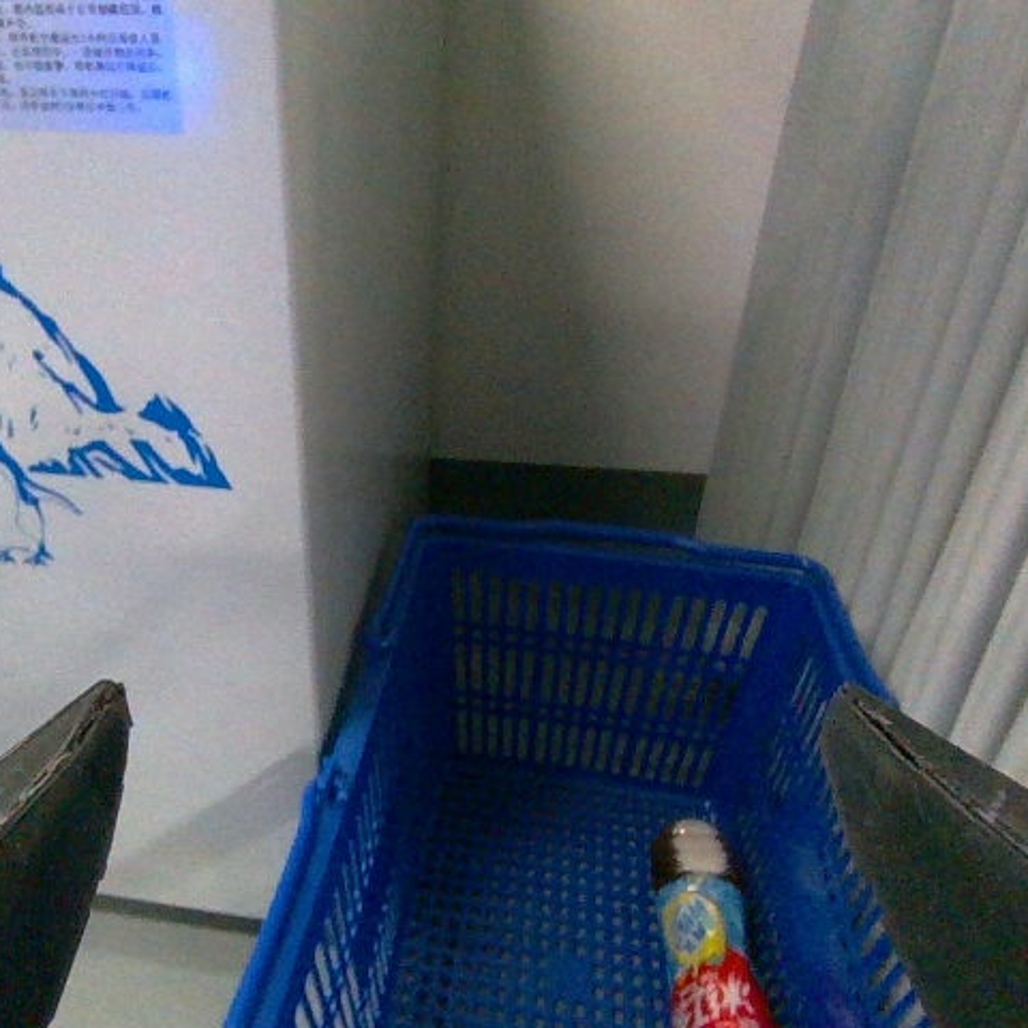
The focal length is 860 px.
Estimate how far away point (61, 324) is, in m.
0.36
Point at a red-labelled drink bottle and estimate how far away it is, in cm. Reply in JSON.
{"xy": [703, 947], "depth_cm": 56.7}
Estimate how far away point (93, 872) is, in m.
0.09
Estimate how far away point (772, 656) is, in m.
0.60
